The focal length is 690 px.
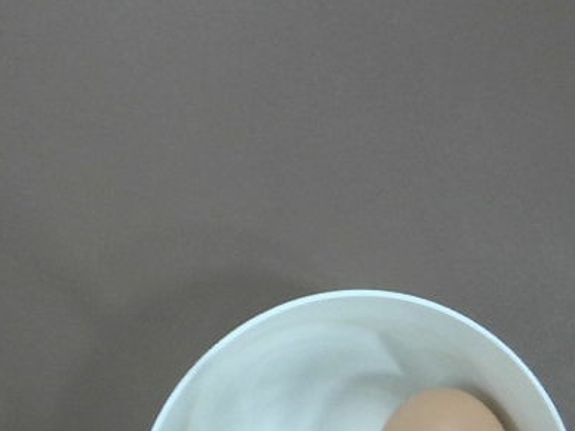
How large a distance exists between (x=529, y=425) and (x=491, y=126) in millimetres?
97

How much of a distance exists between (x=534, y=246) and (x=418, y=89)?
0.063 metres

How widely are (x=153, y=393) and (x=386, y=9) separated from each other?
0.472 feet

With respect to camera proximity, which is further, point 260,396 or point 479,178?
point 479,178

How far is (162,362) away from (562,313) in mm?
129

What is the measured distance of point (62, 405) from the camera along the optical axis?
20.3 cm

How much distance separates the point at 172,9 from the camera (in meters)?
0.221

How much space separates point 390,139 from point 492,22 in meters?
0.053

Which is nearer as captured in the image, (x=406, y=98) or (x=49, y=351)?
(x=49, y=351)

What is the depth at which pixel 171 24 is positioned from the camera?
0.723ft

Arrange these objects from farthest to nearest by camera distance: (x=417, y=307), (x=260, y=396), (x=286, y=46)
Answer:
(x=286, y=46) → (x=260, y=396) → (x=417, y=307)

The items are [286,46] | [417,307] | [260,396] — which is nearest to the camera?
[417,307]

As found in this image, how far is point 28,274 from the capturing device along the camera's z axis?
0.206m

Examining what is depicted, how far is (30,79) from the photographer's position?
213 millimetres

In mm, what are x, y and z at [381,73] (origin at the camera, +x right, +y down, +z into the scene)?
(31, -46, 228)

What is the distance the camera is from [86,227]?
210mm

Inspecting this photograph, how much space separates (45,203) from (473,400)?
137 mm

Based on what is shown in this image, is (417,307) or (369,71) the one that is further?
(369,71)

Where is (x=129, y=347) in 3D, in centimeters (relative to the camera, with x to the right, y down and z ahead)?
(-4.8, 4.0, 20.8)

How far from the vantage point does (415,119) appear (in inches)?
8.97

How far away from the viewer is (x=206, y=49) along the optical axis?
0.725ft

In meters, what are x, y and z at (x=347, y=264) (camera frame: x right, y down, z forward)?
(0.019, 0.016, 0.220)

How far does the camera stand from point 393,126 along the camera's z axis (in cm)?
22.7
